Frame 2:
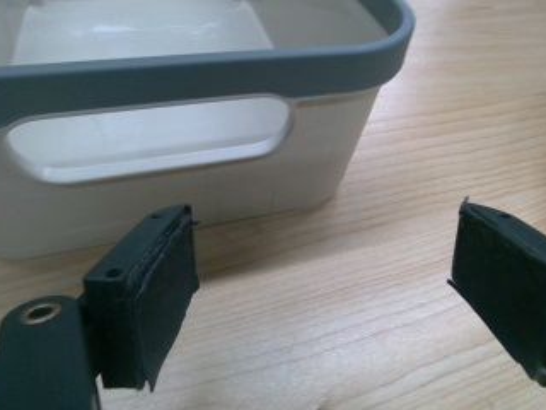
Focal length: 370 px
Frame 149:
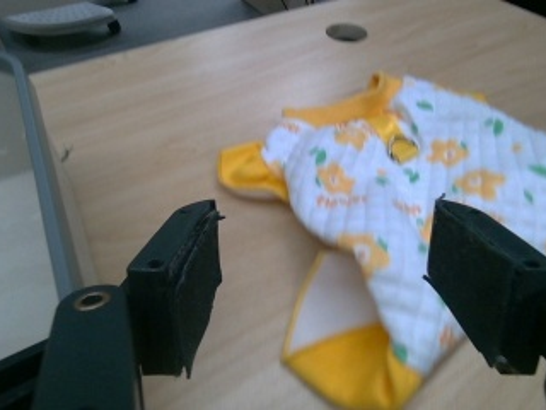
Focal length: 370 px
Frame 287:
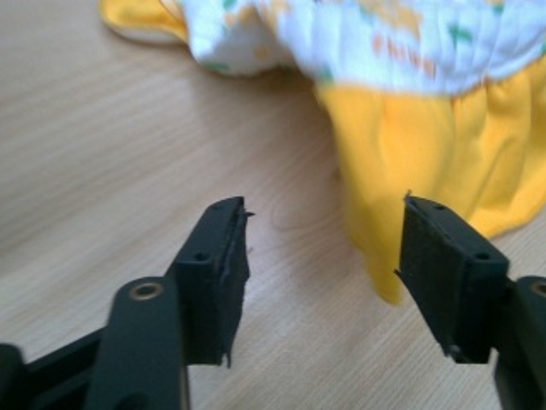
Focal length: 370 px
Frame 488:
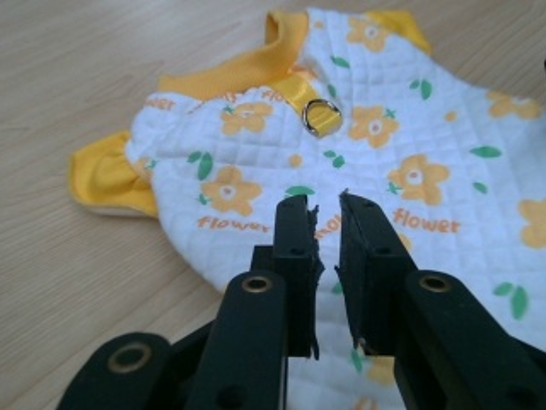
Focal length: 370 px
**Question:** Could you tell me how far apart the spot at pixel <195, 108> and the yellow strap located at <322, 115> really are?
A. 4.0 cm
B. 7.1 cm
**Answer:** B.

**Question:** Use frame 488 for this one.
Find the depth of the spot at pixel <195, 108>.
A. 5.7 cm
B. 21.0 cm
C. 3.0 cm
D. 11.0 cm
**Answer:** B.

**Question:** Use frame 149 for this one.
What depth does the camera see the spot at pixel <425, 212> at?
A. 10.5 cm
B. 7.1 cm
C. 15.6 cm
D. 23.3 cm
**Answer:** D.

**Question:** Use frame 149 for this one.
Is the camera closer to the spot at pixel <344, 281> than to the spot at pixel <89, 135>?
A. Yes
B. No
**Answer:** A.

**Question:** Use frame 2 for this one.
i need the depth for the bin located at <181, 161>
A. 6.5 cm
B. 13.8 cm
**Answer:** B.

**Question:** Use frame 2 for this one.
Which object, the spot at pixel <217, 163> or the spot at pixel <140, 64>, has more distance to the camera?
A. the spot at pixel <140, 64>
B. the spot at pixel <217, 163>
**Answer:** B.

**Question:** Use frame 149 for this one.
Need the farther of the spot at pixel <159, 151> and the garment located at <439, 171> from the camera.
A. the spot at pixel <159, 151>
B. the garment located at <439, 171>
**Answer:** A.

